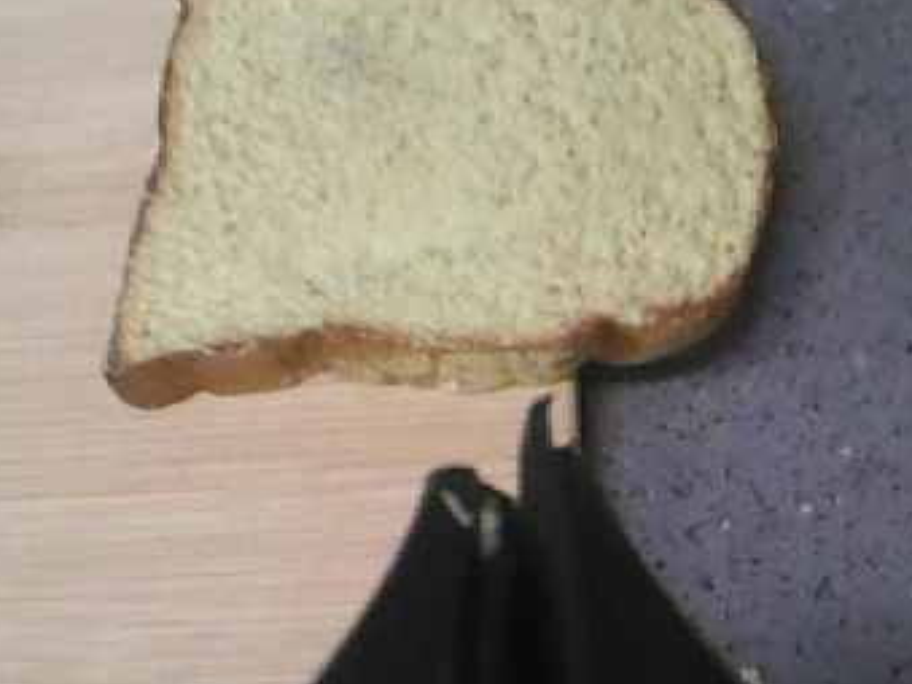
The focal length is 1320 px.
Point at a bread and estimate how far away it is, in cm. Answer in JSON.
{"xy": [461, 171], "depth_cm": 29.2}
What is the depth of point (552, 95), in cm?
30.0
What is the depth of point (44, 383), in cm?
29.6
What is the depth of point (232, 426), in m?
0.286
